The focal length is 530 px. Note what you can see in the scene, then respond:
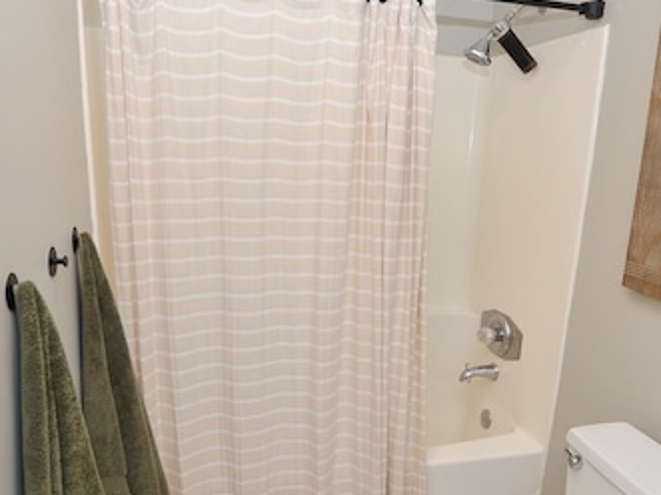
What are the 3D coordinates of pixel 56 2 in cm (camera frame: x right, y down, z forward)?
(-58, -52, 118)

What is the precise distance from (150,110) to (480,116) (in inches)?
56.6

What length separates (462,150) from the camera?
2.36 metres

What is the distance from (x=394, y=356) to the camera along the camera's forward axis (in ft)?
5.63

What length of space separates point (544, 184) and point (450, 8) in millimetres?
872

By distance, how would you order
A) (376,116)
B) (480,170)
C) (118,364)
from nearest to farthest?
1. (118,364)
2. (376,116)
3. (480,170)

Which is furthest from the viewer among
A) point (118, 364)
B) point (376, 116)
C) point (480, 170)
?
point (480, 170)

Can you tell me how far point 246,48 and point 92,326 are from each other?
2.75 feet

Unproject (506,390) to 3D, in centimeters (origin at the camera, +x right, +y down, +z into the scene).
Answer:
(72, 58, 211)

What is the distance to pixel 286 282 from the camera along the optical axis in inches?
64.1

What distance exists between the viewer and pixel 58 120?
1188mm

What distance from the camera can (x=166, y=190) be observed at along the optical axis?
4.94 feet

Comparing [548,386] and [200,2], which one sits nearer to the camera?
[200,2]

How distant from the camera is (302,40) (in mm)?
1526

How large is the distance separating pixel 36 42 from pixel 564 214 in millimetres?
1563

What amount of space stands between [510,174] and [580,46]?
54 centimetres

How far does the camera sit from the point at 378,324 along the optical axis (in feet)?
5.51

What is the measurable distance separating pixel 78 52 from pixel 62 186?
1.33ft

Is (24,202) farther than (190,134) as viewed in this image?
No

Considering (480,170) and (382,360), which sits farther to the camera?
(480,170)

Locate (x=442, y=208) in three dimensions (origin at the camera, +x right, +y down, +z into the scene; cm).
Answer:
(50, -17, 237)

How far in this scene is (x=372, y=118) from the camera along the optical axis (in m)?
1.59

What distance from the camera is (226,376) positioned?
5.36 feet
